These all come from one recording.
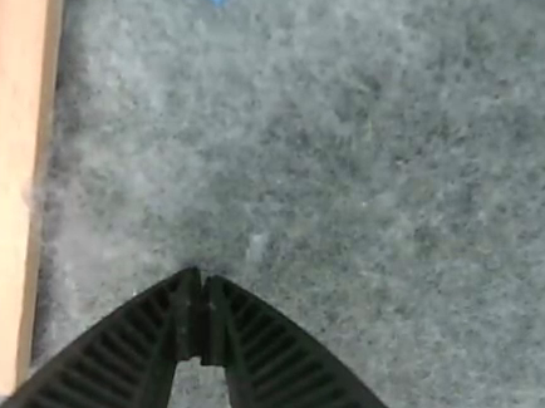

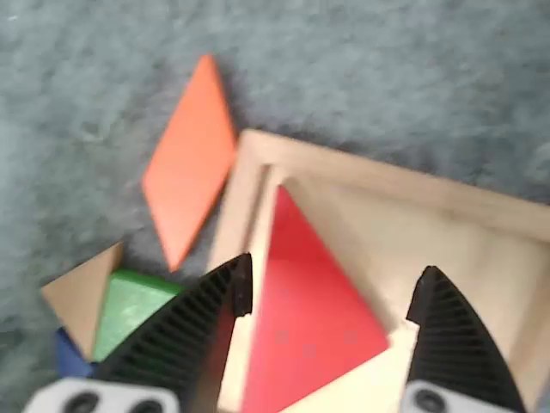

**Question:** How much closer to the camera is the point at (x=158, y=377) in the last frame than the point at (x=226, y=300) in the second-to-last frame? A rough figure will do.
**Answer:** 3 cm

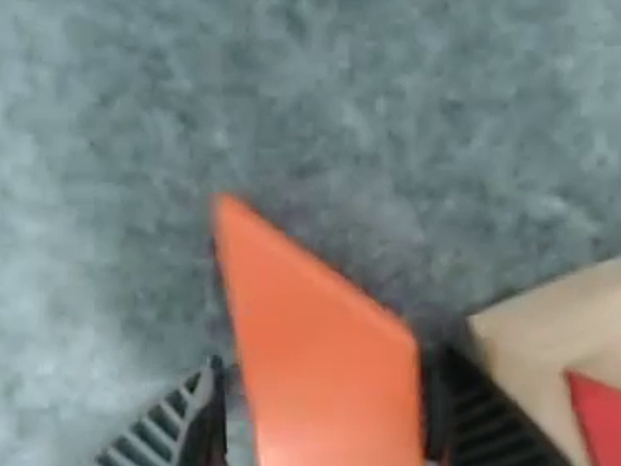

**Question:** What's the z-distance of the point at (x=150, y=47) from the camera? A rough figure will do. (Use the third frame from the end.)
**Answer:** 11 cm

